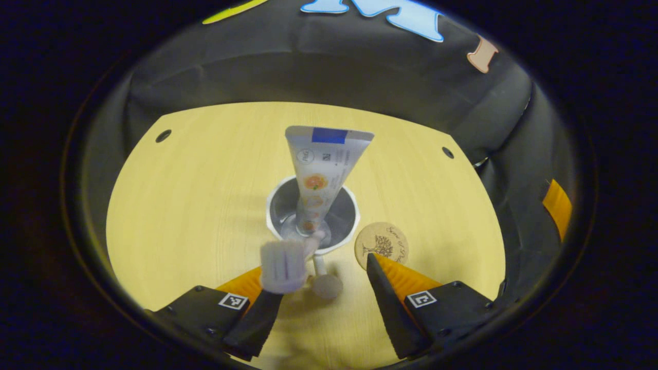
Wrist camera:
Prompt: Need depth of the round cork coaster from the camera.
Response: 0.242 m.

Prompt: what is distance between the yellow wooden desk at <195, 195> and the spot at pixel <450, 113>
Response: 0.833 m.

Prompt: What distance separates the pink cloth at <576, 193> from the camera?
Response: No pink cloth visible.

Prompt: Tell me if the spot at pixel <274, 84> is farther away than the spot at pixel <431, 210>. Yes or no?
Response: Yes.

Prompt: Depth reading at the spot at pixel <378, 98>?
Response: 0.446 m.

